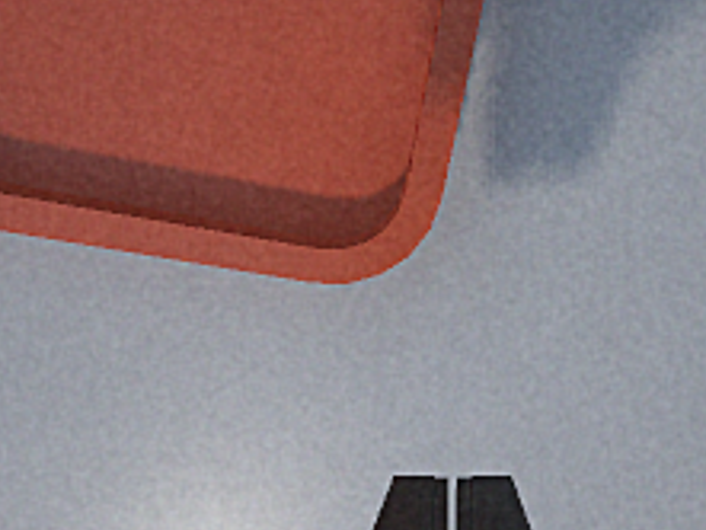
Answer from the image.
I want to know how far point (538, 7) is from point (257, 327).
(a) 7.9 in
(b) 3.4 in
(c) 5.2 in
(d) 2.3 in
(b)
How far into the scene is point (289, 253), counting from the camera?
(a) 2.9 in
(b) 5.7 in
(b)
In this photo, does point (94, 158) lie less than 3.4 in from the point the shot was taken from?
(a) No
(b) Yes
(a)
